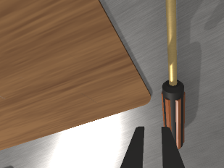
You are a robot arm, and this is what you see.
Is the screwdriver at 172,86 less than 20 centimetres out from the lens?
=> yes
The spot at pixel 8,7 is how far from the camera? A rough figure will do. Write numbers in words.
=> twelve centimetres
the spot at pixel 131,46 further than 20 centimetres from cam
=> no
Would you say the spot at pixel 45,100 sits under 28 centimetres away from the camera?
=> yes
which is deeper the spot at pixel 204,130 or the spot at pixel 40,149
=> the spot at pixel 40,149
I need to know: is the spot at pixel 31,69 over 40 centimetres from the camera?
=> no
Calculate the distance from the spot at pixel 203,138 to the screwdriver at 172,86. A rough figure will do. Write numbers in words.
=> nine centimetres
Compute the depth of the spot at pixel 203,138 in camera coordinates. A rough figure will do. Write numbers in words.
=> seventeen centimetres
